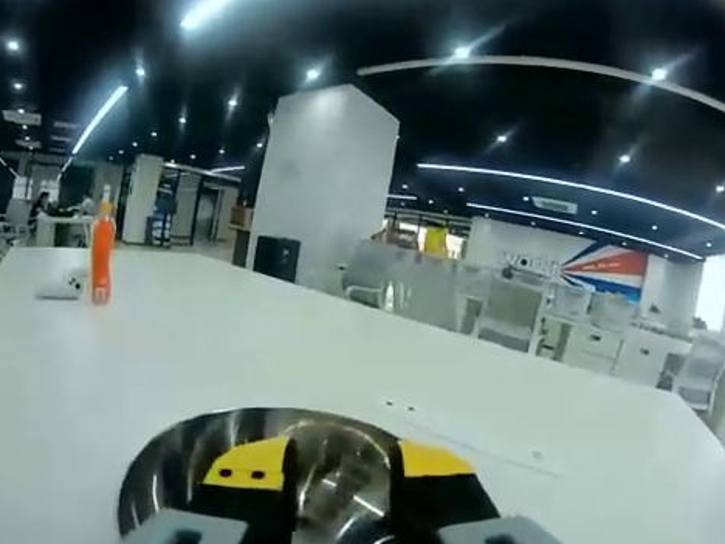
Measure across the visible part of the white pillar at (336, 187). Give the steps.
Physical span ≈ 144.5 cm
Endpoints: (262, 174), (386, 196)
Span in pixels = √((386 - 262)² + (196 - 174)²) = 126 px
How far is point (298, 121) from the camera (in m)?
3.228
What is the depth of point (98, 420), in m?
0.266
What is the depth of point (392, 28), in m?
2.158
